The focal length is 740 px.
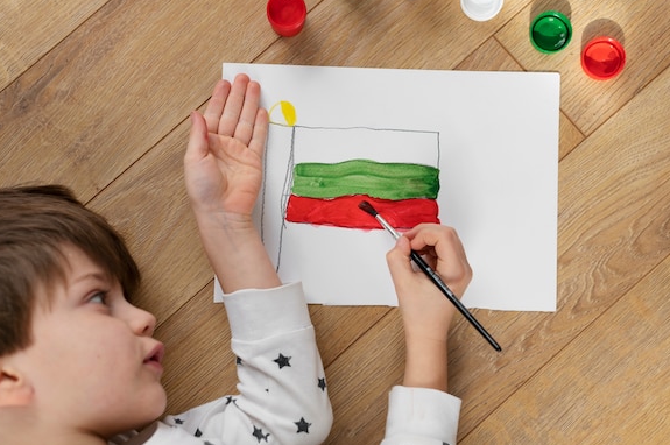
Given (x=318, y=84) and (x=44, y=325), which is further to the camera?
(x=318, y=84)

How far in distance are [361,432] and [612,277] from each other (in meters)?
0.37

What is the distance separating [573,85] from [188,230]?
53 cm

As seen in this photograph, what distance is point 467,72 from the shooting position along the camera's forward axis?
0.94 m

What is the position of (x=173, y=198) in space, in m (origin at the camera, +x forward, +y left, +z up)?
(0.94, 0.21, 0.03)

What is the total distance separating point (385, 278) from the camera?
93 cm

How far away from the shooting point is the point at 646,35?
948mm

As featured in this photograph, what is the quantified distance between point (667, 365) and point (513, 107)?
0.37 metres

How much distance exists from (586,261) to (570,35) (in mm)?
286

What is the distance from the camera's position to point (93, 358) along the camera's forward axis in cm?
76

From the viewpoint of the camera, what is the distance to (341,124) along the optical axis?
3.08ft

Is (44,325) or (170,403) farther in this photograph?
(170,403)

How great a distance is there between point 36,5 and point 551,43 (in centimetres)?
66

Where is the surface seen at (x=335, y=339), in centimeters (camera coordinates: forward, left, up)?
(93, 0, -15)

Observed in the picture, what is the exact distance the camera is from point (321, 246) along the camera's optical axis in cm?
93

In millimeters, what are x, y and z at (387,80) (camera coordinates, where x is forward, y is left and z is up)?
(942, -67, 180)

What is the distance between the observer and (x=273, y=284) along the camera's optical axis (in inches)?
35.0

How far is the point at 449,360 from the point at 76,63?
609mm

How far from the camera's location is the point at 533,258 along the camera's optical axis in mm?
925

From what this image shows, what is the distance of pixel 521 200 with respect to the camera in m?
0.93

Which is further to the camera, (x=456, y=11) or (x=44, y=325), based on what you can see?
(x=456, y=11)
